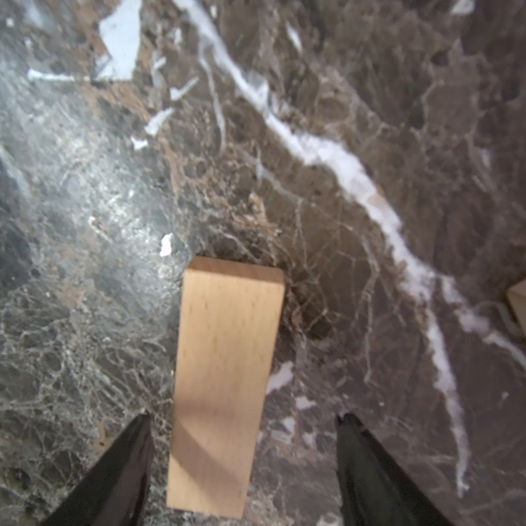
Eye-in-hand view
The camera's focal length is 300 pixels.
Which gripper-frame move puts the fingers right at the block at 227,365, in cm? left 0.5, up 2.1, forward 0.6
